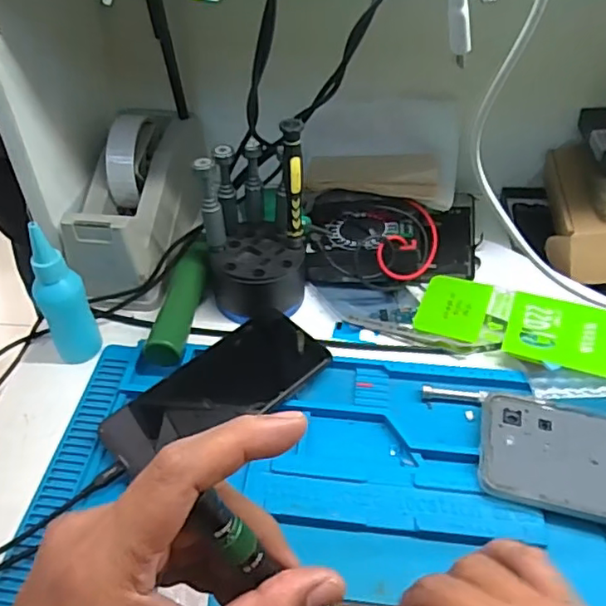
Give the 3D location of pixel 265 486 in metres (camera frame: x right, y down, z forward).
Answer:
(-0.024, 0.118, 0.377)

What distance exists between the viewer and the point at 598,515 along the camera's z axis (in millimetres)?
360

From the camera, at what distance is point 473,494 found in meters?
0.377

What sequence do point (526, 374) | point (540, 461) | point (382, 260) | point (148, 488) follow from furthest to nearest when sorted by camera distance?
point (382, 260) > point (526, 374) > point (540, 461) > point (148, 488)

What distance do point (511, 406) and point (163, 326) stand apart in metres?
0.266

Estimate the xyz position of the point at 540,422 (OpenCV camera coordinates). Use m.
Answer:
(0.166, 0.083, 0.409)

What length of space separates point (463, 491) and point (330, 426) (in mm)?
100

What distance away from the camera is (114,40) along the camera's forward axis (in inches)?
21.48

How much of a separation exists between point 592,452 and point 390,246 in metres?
0.216

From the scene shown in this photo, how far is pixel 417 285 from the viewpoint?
528 millimetres

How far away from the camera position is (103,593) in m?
0.192

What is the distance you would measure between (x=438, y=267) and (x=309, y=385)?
181 millimetres

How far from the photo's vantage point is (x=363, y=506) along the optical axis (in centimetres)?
37.4

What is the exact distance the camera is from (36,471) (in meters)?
0.394

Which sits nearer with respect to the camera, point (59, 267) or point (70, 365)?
point (59, 267)

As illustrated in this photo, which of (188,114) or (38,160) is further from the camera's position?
(188,114)

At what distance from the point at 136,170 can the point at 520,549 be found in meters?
0.410

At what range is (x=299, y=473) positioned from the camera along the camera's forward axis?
39.0cm

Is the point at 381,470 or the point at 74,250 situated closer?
the point at 381,470

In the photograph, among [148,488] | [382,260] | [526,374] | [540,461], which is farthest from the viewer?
[382,260]

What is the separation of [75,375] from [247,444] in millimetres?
289

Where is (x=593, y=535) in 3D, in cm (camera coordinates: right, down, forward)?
(18.2, 14.5, 36.5)

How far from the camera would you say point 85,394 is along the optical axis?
0.438 metres
